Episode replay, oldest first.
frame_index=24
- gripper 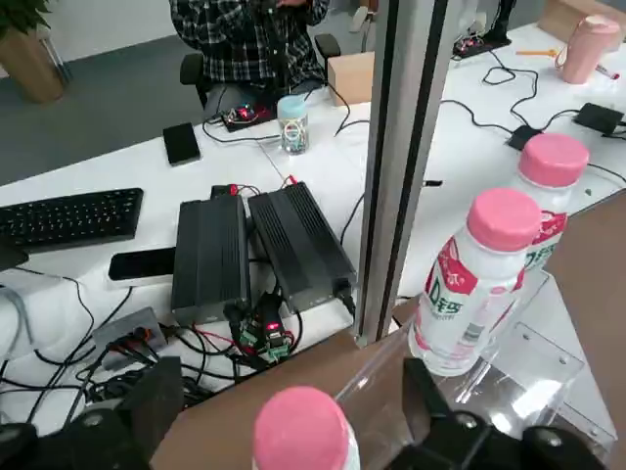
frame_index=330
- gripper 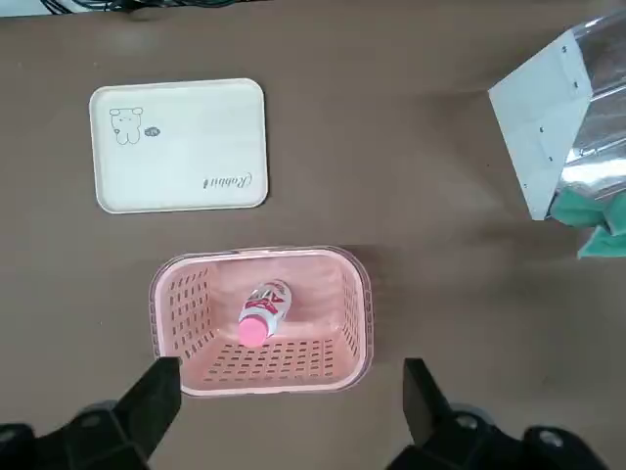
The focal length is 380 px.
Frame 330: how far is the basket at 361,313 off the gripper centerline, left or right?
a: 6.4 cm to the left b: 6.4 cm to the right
b
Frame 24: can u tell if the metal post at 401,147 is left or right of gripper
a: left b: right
b
